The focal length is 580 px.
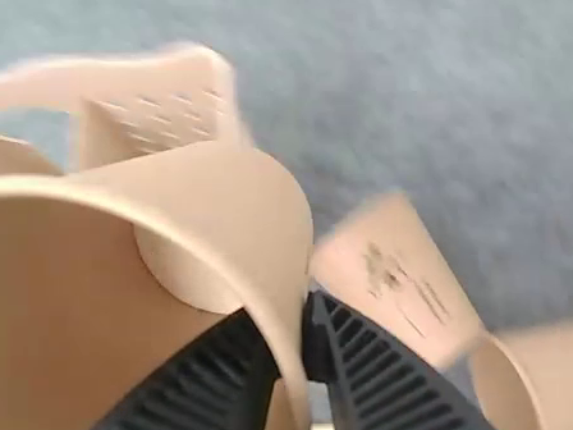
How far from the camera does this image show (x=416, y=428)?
0.289 ft

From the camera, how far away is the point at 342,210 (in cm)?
37.7

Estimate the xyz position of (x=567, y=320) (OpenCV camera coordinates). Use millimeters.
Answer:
(166, 63, 328)

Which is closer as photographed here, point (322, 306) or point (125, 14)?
point (322, 306)

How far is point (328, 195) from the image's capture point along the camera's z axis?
382 millimetres

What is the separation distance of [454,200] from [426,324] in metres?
0.107

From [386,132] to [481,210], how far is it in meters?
0.084

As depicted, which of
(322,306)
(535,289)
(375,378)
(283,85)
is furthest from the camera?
(283,85)

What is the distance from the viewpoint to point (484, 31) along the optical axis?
0.406 m

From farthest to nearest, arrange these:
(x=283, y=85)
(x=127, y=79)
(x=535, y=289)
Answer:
1. (x=283, y=85)
2. (x=535, y=289)
3. (x=127, y=79)

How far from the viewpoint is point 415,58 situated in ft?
1.336

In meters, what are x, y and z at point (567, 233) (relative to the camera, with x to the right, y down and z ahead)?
(0.175, 0.012, 0.346)

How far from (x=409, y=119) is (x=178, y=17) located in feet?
0.650

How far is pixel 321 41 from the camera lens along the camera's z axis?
0.425m

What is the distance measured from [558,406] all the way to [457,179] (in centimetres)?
16.2

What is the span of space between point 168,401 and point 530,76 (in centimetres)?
36.9

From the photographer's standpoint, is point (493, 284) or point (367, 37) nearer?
point (493, 284)

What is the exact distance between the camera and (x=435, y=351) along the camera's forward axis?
288mm

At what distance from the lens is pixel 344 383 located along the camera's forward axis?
0.327ft

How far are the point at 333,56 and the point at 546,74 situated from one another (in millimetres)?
151

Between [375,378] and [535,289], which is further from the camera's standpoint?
[535,289]

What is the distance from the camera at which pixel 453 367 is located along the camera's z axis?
33.3 cm

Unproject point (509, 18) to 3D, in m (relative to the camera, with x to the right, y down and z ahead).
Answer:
(0.162, -0.143, 0.406)
